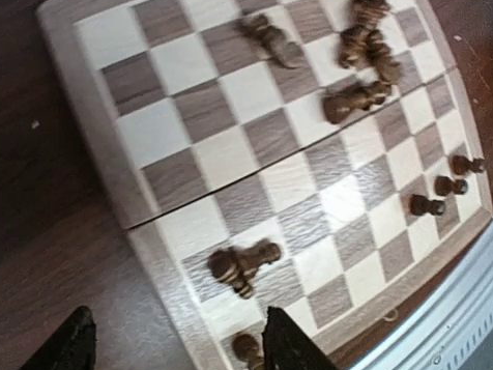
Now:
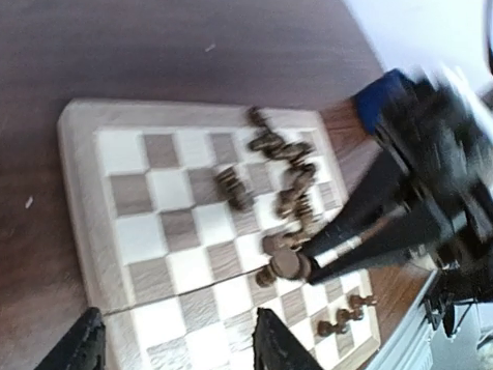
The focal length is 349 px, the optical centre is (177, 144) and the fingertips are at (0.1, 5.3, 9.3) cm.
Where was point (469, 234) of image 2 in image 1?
out of view
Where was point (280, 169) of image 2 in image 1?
[336, 2]
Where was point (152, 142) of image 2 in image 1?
[149, 13]
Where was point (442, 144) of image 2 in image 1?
out of view
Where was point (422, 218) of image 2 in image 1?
out of view
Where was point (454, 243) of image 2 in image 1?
out of view
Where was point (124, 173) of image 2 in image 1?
[119, 62]
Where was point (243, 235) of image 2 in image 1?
[295, 99]
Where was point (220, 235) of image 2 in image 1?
[260, 106]
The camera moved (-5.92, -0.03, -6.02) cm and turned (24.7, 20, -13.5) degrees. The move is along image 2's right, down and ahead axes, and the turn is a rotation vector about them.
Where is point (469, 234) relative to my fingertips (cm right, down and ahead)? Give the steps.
Same point in image 1: out of view, so can't triangulate
Depth by eye: about 13.3 cm
Right of the camera: about 15.1 cm
Down from the camera: about 4.6 cm
Offset = (right, down, depth) - fingertips = (15.1, 4.6, 13.3) - (0.1, 5.3, 9.3) = (15.0, -0.7, 4.0) cm
If I closed now, would that point be between the fingertips? no
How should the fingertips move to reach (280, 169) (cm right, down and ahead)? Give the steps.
Same point in image 1: (336, 2)
Lens distortion: too large to triangulate
Depth by eye: about 31.6 cm
Right of the camera: about 9.6 cm
Down from the camera: about 2.3 cm
Offset = (right, down, depth) - fingertips = (9.6, 2.3, 31.6) - (0.1, 5.3, 9.3) = (9.5, -3.0, 22.3) cm
If I closed now, would that point be between the fingertips? no
